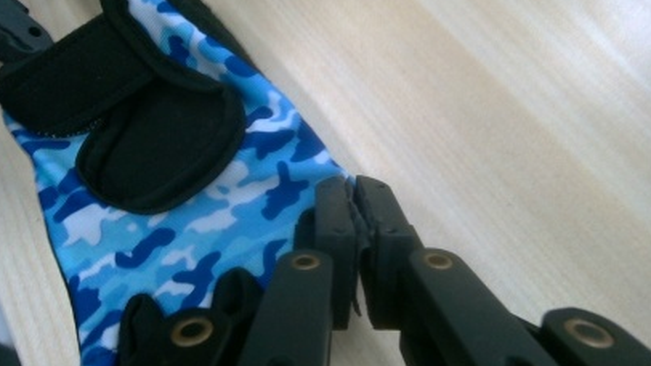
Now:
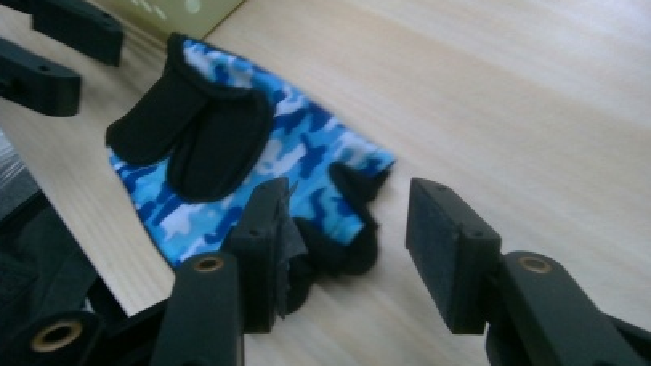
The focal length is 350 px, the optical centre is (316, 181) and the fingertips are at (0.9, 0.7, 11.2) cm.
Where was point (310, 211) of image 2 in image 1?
[260, 264]
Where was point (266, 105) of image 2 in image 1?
[240, 112]
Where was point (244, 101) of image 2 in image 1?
[207, 97]
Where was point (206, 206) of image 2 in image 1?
[126, 216]
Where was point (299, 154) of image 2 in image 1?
[268, 186]
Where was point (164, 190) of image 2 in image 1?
[69, 178]
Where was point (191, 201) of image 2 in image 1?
[107, 204]
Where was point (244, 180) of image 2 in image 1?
[188, 200]
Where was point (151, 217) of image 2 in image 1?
[53, 208]
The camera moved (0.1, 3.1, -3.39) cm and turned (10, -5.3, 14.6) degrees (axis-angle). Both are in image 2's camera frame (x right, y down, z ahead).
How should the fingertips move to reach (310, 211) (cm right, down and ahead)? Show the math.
Same point in image 1: (260, 264)
Lens distortion: small
Without the rotation = (260, 264) rotated by (-10, 5.3, -14.6) degrees = (322, 339)
Shift in y = 339 - 211 = 128 px
Pixels from centre = 339 - 181 = 158 px
Depth = (focal length · move down - pixels from centre · move ahead) / shift = (350 · 3.1 - 158 · (-3.39)) / 128 = (1085 - (-535.62)) / 128 = 1620.62 / 128 = 12.7 cm
Right of the camera = (x - centre x) · depth / focal length = (310 - 316) · 12.7 / 350 = -0.2 cm
Down from the camera = (y - centre y) · depth / focal length = (211 - 181) · 12.7 / 350 = 1.1 cm
From the fingertips = (right, down, depth) - fingertips = (-0.2, 1.1, 12.7) - (0.9, 0.7, 11.2) = (-1.1, 0.4, 1.5) cm
If I closed now, would that point be between the fingertips? maybe
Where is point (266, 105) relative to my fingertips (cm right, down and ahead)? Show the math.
Same point in image 1: (240, 112)
Lens distortion: small
Without the rotation = (240, 112) rotated by (-10, 5.3, -14.6) degrees = (267, 191)
Shift in y = 191 - 105 = 86 px
Pixels from centre = 191 - 181 = 10 px
Depth = (focal length · move down - pixels from centre · move ahead) / shift = (350 · 3.1 - 10 · (-3.39)) / 86 = (1085 - (-33.9)) / 86 = 1118.9 / 86 = 13.0 cm
Right of the camera = (x - centre x) · depth / focal length = (266 - 316) · 13.0 / 350 = -1.9 cm
Down from the camera = (y - centre y) · depth / focal length = (105 - 181) · 13.0 / 350 = -2.8 cm
From the fingertips = (right, down, depth) - fingertips = (-1.9, -2.8, 13.0) - (0.9, 0.7, 11.2) = (-2.8, -3.5, 1.8) cm
If I closed now, would that point be between the fingertips? no
